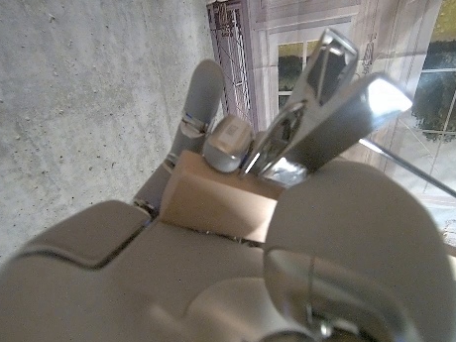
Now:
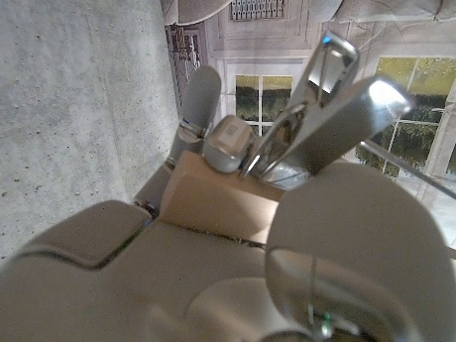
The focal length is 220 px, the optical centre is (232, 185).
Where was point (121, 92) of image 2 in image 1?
[170, 75]
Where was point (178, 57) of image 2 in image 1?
[221, 35]
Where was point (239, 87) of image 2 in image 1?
[282, 57]
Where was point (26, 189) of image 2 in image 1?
[105, 165]
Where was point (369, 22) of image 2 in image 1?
out of view
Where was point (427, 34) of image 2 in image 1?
out of view
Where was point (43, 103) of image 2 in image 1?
[113, 87]
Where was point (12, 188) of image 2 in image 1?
[96, 164]
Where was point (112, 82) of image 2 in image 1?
[163, 66]
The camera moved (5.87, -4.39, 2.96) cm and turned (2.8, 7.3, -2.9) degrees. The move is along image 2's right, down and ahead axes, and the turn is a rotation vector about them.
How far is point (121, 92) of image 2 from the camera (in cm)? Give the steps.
Same point in image 1: (170, 75)
Lens distortion: small, but non-square pixels can throw off triangulation
Depth by eye ≈ 62.7 cm
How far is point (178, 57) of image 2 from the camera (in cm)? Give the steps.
Same point in image 1: (221, 35)
Lens distortion: small, but non-square pixels can throw off triangulation
Depth by eye ≈ 64.7 cm
